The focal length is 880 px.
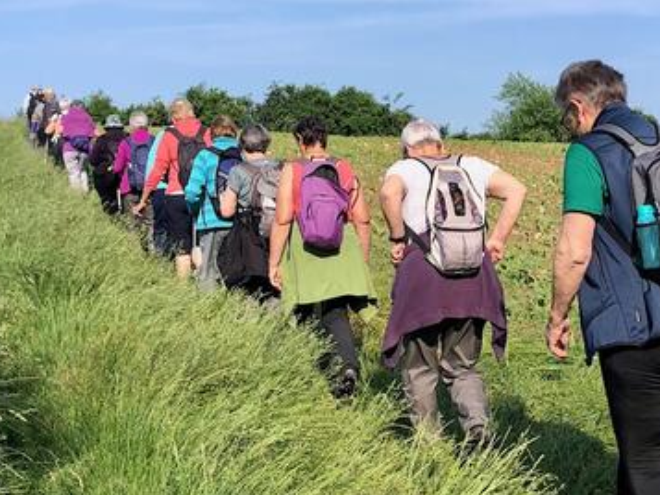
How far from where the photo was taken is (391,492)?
3439 mm

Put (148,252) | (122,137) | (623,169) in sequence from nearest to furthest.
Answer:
(623,169), (148,252), (122,137)

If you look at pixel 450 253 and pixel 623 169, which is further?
pixel 450 253

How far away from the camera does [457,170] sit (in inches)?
176

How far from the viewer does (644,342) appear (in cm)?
316

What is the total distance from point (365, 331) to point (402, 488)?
408cm

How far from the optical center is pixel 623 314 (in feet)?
10.5

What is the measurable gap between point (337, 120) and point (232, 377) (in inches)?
2686

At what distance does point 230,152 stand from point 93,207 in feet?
15.2

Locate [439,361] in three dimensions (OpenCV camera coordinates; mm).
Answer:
(569, 595, 4602)

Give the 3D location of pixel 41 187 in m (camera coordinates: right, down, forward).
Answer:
(-4.27, -0.89, 12.93)

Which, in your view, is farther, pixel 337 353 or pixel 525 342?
pixel 525 342

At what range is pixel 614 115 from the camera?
340 cm

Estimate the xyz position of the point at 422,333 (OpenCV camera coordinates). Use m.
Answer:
(0.47, 0.44, 4.51)

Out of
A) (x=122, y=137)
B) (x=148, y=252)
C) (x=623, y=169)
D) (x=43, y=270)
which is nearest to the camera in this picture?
(x=623, y=169)

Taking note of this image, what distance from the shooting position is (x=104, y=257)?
7472 millimetres

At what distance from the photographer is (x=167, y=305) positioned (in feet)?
19.4

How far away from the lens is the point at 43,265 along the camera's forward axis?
7010mm

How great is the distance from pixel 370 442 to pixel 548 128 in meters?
77.9

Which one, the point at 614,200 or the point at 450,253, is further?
the point at 450,253

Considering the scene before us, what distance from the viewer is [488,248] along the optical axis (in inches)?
183

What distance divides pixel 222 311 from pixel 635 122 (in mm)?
3269

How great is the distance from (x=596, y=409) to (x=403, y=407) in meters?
1.84
